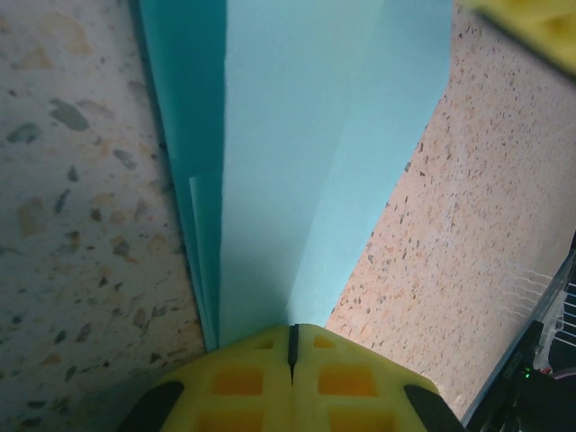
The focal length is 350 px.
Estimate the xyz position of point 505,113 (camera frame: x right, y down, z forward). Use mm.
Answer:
(107, -50, 170)

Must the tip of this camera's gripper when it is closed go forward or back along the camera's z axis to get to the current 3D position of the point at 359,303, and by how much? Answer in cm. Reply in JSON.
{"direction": "forward", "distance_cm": 2.4}

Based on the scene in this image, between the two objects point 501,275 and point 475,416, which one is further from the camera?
point 475,416

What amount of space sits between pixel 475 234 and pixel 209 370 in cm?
16.5

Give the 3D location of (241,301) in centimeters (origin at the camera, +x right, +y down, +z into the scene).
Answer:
(-1.0, 1.9, 7.7)

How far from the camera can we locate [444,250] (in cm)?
15.8

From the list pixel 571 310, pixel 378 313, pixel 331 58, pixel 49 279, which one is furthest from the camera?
pixel 571 310

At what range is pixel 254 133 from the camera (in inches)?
2.69

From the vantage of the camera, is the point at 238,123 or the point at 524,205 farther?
the point at 524,205

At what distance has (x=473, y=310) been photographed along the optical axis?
0.726ft

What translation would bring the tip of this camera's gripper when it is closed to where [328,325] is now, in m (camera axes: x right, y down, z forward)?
(0.011, -0.001, 0.014)

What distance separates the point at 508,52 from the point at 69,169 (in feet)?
0.585

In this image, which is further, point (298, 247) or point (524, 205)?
point (524, 205)

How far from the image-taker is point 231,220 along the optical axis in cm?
7.0

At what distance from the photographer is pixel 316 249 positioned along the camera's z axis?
92mm

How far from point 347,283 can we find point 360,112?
0.051m

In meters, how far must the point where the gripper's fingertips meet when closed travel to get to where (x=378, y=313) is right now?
0.048

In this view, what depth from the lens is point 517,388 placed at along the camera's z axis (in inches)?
13.76

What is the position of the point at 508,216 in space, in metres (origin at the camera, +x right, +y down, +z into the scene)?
(0.139, 0.001, 0.220)

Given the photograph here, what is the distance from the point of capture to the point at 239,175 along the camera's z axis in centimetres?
6.8

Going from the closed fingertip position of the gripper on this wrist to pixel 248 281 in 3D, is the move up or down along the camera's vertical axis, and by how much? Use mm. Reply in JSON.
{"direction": "up", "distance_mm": 20}

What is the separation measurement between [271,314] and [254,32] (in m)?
0.062

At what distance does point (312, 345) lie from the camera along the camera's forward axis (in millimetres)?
78

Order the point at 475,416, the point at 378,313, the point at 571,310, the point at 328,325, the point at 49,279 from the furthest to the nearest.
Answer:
the point at 571,310, the point at 475,416, the point at 378,313, the point at 328,325, the point at 49,279

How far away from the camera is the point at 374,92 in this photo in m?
0.092

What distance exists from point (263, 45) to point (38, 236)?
0.049 m
